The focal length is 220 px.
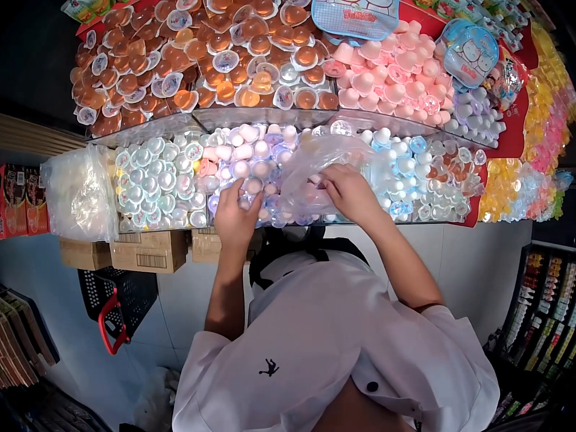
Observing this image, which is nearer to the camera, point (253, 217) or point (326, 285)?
point (326, 285)

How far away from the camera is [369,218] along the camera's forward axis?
15.25 inches

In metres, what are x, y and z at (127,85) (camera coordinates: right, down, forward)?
(-0.313, -0.254, 0.289)

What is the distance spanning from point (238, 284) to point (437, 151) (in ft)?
2.117

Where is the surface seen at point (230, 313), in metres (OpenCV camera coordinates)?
(-0.119, 0.204, 0.421)

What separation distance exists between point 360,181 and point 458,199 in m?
0.495

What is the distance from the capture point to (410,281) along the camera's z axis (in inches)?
14.05

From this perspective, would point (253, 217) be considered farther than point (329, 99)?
Yes

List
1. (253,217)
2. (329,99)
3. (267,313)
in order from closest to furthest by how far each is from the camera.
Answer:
(267,313) → (329,99) → (253,217)

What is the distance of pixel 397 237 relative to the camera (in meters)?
0.373

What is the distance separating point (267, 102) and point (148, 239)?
72.3 centimetres

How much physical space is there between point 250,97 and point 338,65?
0.184m

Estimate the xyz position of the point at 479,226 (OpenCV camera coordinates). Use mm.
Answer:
(2361, 136, 1971)

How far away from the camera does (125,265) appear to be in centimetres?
76.1

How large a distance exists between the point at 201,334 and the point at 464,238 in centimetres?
265.5

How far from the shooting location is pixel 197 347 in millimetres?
306

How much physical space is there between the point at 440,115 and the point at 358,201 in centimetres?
32.2

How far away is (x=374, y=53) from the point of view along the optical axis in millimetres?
320

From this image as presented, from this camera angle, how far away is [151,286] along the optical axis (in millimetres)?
1286

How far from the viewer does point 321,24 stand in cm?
27.1

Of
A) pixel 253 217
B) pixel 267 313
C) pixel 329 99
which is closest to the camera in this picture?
pixel 267 313

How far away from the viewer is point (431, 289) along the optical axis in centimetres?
34.9
